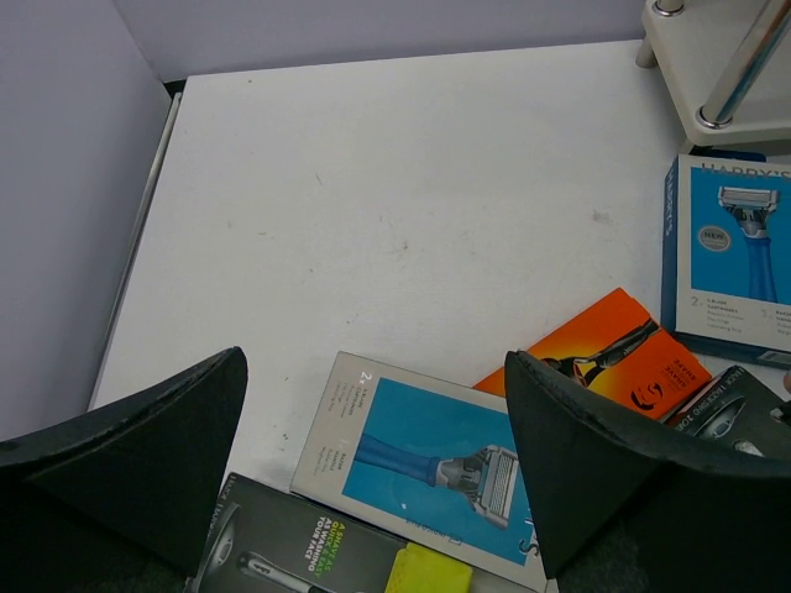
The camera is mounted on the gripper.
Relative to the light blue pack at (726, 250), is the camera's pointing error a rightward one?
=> no
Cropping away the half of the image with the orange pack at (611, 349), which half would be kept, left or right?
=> left
